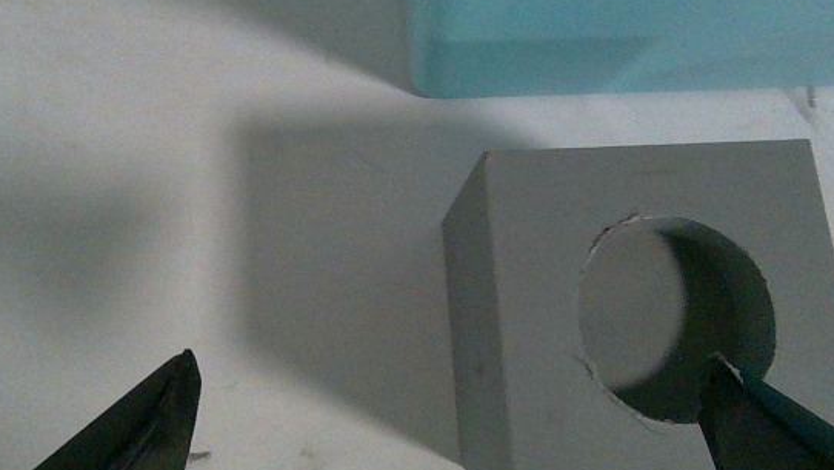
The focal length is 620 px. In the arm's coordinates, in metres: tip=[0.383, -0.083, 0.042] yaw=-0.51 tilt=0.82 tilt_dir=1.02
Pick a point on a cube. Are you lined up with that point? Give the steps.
Cube: at (551, 316)
Spot straight below the gripper: (381, 390)
Offset right in the picture ≈ 0.035 m
Offset up in the picture ≈ 0.015 m
Picture right, in the arm's axes = (cos(yaw), sin(yaw)) = (cos(-0.51), sin(-0.51)) = (0.873, -0.488)
Picture up, in the arm's axes = (-sin(yaw), cos(yaw)) = (0.488, 0.873)
Move = offset right × picture right + offset up × picture up = 0.035 × (0.873, -0.488) + 0.015 × (0.488, 0.873) = (0.038, -0.004) m
Goal = tip + move = (0.383, -0.083) + (0.038, -0.004) = (0.421, -0.087) m
Length of the move = √(0.038² + (-0.004)²) = 0.038 m
Lined up (within 0.02 m)? 0.038 ≥ 0.02, so no
